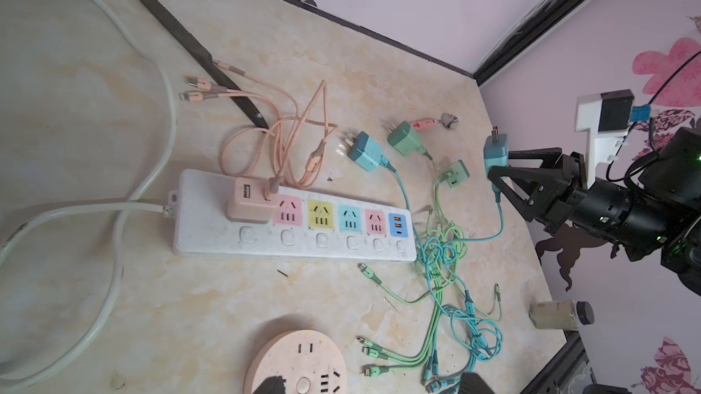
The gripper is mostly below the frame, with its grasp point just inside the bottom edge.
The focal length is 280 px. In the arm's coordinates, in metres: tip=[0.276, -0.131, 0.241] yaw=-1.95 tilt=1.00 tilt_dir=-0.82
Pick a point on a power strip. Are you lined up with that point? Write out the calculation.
Power strip: pixel (320, 226)
Spot straight below the gripper: (239, 370)
Offset right in the image ≈ 0.060 m
Offset up in the image ≈ 0.149 m
Image right, in the arm's axes = (cos(yaw), sin(yaw)) = (cos(-1.95), sin(-1.95)) = (-0.370, -0.929)
Image up, in the arm's axes = (-sin(yaw), cos(yaw)) = (0.929, -0.370)
Move = offset right × image right + offset up × image up = 0.060 × (-0.370, -0.929) + 0.149 × (0.929, -0.370) = (0.116, -0.111) m
Target = tip + move = (0.276, -0.131) + (0.116, -0.111) = (0.392, -0.242) m
Distance to move = √(0.116² + (-0.111)²) = 0.161 m
Lined up (within 0.02 m)? 0.161 ≥ 0.02, so no
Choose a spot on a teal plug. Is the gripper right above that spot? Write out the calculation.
Teal plug: pixel (495, 146)
Spot straight below the gripper: (239, 370)
Offset right in the image ≈ 0.240 m
Offset up in the image ≈ 0.252 m
Image right, in the arm's axes = (cos(yaw), sin(yaw)) = (cos(-1.95), sin(-1.95)) = (-0.370, -0.929)
Image up, in the arm's axes = (-sin(yaw), cos(yaw)) = (0.929, -0.370)
Move = offset right × image right + offset up × image up = 0.240 × (-0.370, -0.929) + 0.252 × (0.929, -0.370) = (0.145, -0.316) m
Target = tip + move = (0.276, -0.131) + (0.145, -0.316) = (0.421, -0.447) m
Distance to move = √(0.145² + (-0.316)²) = 0.348 m
Lined up (within 0.02 m)? 0.348 ≥ 0.02, so no
